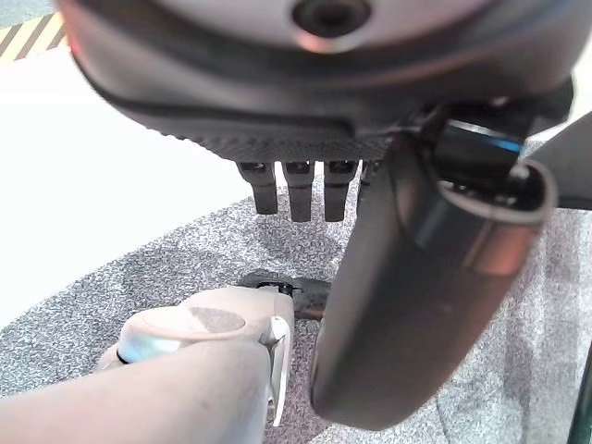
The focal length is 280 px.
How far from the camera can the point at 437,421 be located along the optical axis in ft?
1.527

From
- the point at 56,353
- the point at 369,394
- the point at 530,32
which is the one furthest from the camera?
the point at 56,353

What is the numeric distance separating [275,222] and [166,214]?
18.0 cm

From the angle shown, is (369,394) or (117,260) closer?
(369,394)

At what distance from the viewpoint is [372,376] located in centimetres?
7.2

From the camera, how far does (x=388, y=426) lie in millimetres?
87

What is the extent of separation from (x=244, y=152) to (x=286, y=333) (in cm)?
17.0

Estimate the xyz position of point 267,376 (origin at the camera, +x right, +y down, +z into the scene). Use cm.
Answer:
(-2.7, 9.0, 17.3)

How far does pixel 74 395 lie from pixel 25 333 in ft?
1.676

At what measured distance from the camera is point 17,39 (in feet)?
1.548

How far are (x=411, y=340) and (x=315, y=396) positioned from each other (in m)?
0.045

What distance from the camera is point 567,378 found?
0.504 meters

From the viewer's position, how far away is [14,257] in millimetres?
429

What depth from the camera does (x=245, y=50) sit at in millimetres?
45

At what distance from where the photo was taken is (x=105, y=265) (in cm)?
44.5

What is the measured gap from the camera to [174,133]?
2.61 inches

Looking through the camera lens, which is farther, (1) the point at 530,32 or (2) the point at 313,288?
(2) the point at 313,288

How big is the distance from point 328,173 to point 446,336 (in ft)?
0.324

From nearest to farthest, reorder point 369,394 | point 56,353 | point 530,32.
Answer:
point 530,32
point 369,394
point 56,353

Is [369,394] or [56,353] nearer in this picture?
[369,394]

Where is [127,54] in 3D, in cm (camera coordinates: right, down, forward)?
(-3.0, -2.9, 4.5)

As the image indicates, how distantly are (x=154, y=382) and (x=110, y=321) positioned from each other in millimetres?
431

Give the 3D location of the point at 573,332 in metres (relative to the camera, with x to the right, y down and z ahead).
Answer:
(0.484, 0.188, 0.517)
